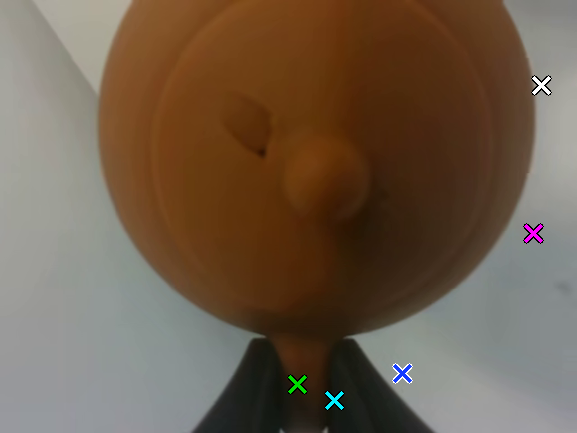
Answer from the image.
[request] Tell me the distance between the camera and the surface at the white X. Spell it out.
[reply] Fourteen centimetres
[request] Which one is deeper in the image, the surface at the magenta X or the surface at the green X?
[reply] The surface at the magenta X
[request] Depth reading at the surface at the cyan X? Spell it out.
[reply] Nine centimetres
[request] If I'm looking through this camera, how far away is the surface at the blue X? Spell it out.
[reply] Twenty-five centimetres
